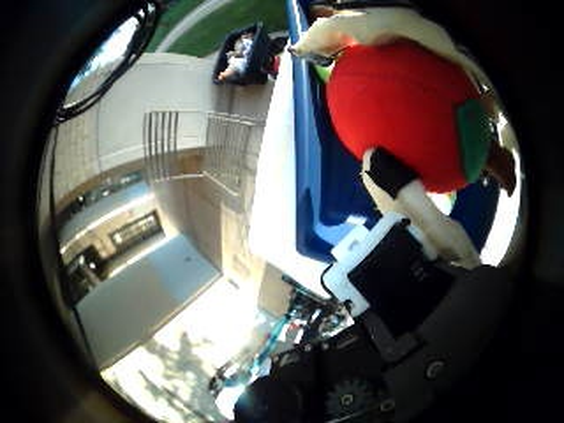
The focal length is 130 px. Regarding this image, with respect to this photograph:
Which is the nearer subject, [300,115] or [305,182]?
[300,115]

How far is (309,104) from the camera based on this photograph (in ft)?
0.33

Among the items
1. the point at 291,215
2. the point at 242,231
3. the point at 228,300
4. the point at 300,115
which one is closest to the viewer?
the point at 300,115

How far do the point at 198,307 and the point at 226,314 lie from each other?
2.111ft

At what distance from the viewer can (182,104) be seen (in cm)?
71.1

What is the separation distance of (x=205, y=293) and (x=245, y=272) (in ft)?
4.61

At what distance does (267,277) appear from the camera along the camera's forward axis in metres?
1.90

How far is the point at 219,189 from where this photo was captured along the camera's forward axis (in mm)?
1646

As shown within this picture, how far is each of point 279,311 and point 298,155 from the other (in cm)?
296.2

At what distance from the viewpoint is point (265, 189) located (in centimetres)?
27.3

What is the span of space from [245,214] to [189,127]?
1.07m

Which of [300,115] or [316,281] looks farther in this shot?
[316,281]

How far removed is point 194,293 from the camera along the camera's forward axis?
234.8 cm

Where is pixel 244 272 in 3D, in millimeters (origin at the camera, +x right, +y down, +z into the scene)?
(-683, 1150, 2213)

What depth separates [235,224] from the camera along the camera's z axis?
68.87 inches

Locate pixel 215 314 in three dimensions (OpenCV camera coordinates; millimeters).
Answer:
(-1431, 2299, 2203)

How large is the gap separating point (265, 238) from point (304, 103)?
0.29m

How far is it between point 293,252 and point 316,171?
21.3cm

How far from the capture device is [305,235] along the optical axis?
0.15m

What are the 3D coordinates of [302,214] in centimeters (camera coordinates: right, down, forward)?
(2.1, 0.6, 14.0)

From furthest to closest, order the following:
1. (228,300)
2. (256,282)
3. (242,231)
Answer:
1. (228,300)
2. (256,282)
3. (242,231)

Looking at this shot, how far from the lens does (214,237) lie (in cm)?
226.3
